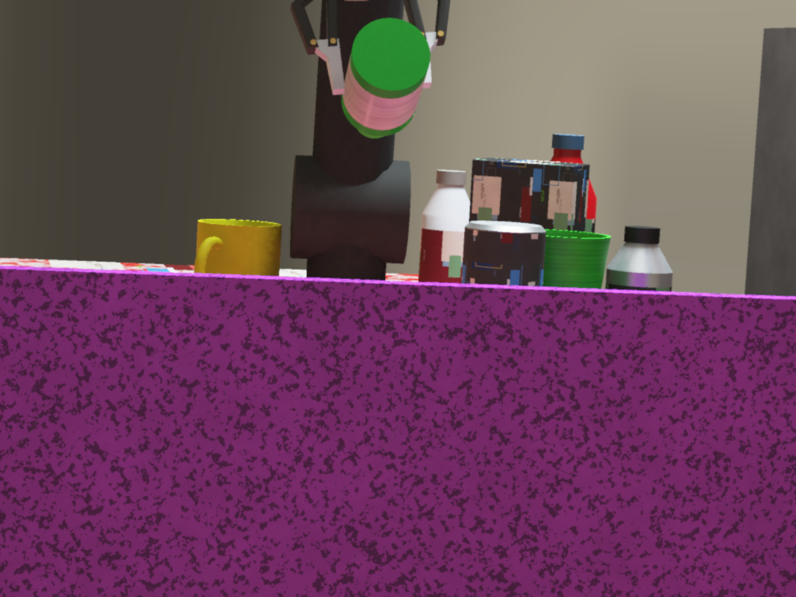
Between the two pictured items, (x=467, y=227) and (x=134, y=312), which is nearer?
(x=134, y=312)

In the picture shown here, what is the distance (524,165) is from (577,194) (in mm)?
56

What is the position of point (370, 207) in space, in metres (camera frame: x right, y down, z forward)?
(-0.025, -0.081, 2.016)

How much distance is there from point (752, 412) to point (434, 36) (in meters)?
0.422

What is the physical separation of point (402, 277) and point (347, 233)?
0.661 m

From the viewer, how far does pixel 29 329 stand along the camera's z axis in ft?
4.541

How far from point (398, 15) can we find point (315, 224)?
198 mm

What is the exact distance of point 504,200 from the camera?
6.632 feet

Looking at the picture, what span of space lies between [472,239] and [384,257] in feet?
0.793

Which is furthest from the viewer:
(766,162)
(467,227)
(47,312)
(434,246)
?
(766,162)

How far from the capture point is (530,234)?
1.806m

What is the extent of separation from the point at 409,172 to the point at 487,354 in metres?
0.611

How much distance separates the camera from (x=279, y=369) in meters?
1.417

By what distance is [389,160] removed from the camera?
2.034 meters

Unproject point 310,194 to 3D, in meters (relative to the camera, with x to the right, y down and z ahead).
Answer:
(-0.078, -0.092, 2.012)

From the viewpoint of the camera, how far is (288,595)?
4.703 feet

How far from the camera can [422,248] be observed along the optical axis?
2263 millimetres

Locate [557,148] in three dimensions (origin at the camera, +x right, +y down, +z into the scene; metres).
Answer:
(0.149, -0.140, 2.115)

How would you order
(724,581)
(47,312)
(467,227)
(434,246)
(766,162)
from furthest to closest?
(766,162), (434,246), (467,227), (724,581), (47,312)

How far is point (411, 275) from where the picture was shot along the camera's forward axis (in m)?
2.705

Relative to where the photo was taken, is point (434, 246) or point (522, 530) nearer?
point (522, 530)

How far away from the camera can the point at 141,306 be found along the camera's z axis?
139.6cm
